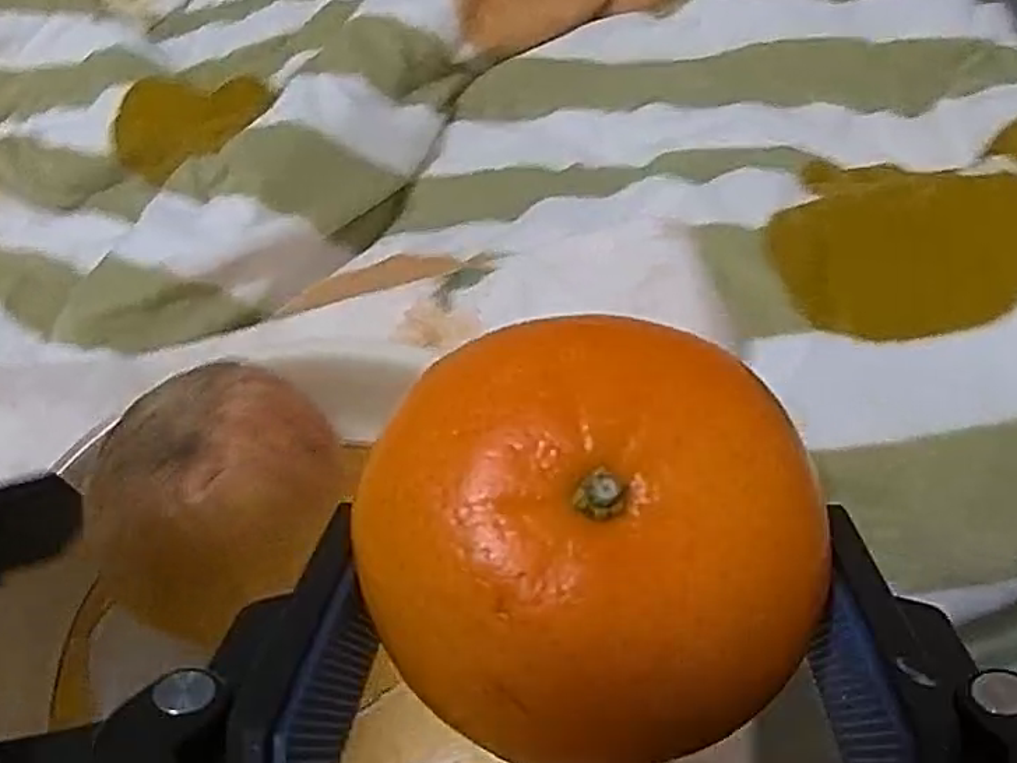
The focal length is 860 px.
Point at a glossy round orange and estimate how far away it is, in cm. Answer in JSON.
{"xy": [587, 517], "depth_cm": 8.6}
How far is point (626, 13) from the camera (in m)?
0.720
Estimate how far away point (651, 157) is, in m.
0.585
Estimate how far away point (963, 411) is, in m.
0.353
